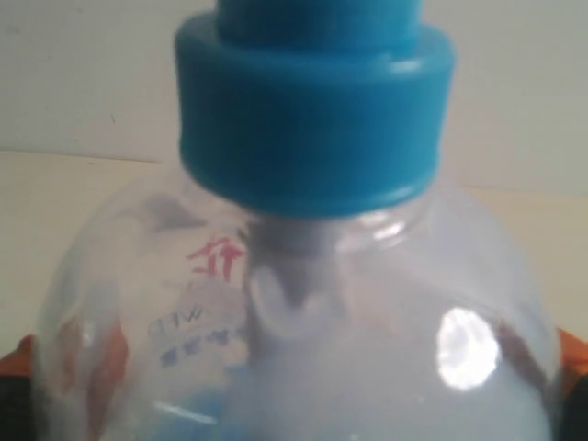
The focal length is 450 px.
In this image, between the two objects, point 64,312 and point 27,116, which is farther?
point 27,116

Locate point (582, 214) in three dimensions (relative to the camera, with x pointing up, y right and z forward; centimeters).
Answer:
(-1.1, 26.8, 42.1)

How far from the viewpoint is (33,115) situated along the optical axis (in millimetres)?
455

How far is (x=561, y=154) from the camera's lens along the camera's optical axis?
43.0cm

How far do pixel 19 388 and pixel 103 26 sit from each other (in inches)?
15.50

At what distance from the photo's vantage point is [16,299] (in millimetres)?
301

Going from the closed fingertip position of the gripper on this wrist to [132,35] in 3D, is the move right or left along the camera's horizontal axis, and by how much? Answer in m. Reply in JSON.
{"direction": "left", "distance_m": 0.143}

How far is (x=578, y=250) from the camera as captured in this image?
374mm

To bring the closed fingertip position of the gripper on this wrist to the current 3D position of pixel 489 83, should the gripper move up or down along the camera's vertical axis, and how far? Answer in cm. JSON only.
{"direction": "up", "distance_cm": 13.8}

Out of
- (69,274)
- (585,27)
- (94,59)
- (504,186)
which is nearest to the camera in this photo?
(69,274)

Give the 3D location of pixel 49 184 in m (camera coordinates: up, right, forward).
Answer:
(0.017, -0.226, 0.425)

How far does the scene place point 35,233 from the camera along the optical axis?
1.184 ft

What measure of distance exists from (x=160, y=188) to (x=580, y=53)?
38.5 centimetres

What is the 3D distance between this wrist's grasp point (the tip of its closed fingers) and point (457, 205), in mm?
349

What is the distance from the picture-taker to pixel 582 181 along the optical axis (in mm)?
443

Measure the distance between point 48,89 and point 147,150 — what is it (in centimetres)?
10.5

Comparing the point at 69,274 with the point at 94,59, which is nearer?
the point at 69,274

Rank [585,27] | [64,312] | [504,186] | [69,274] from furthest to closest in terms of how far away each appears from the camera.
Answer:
[504,186] → [585,27] → [69,274] → [64,312]

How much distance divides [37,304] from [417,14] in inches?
14.12

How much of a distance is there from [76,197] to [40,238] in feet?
0.20

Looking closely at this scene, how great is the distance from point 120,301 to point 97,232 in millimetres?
95

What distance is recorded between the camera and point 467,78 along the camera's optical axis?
40.0cm

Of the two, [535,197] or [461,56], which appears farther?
[535,197]

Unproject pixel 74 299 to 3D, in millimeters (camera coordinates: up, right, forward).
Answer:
(-64, -143, 300)

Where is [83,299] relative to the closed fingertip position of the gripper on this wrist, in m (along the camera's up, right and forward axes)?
(-0.030, -0.138, 0.179)

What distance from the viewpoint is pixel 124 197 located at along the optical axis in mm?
415

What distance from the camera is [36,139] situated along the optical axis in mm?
468
